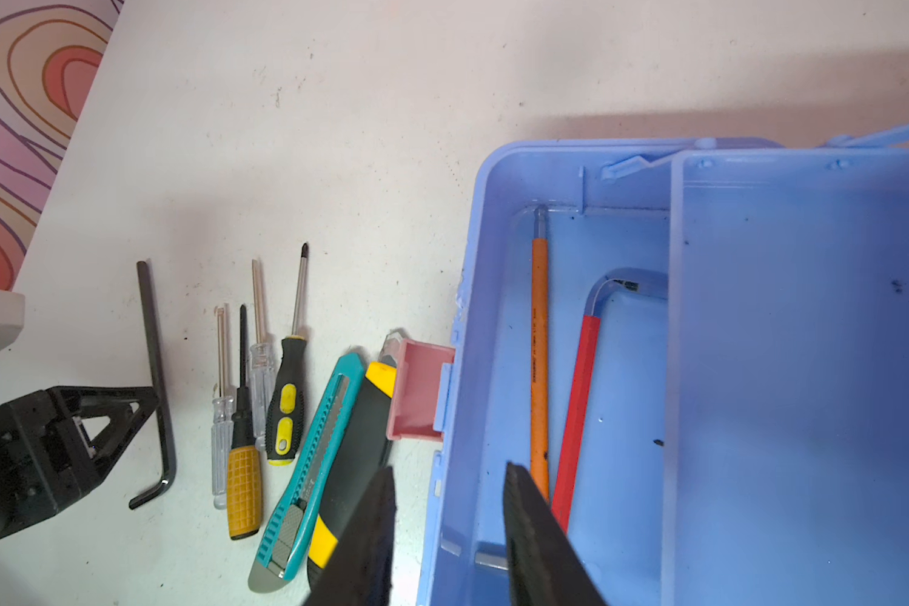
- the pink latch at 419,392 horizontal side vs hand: left
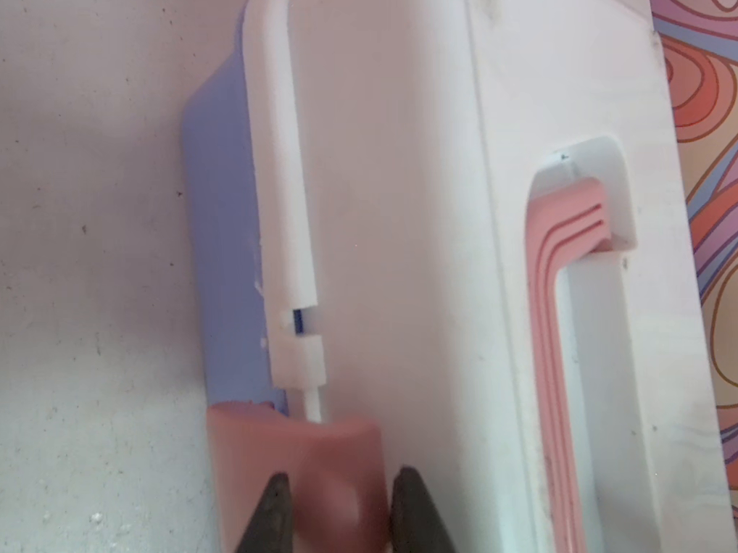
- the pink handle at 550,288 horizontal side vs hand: right
